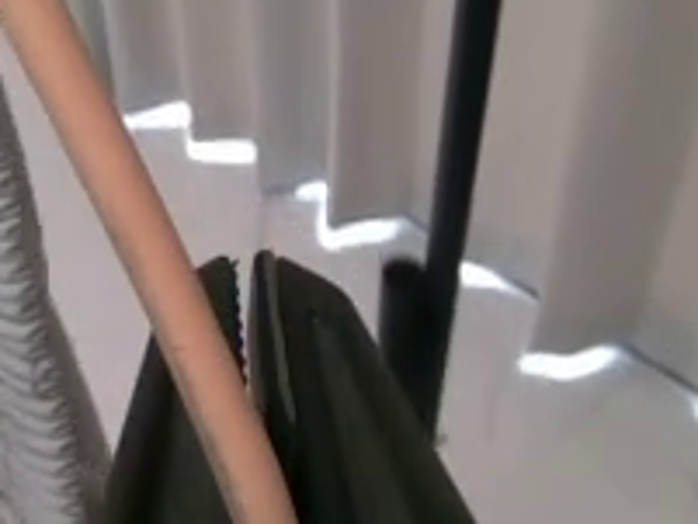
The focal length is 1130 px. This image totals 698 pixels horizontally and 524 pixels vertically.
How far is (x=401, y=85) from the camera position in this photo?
1585 mm

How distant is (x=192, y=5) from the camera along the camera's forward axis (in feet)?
5.717

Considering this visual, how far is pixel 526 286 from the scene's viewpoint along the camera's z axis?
1.587 m

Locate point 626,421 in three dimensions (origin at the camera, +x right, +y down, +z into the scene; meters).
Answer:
(0.338, 0.202, 1.465)

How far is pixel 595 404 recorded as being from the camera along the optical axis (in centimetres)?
149.0

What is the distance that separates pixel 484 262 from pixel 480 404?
237 millimetres

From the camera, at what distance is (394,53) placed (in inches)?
61.24

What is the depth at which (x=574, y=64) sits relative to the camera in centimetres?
135.3

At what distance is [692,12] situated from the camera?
124.1 cm

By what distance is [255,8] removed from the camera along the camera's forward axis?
162.7 centimetres

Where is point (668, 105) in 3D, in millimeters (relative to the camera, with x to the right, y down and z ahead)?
(341, -169, 1315)

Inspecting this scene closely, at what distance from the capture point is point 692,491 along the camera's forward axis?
139.0 cm

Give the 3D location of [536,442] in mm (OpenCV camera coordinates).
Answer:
(225, 226, 1437)
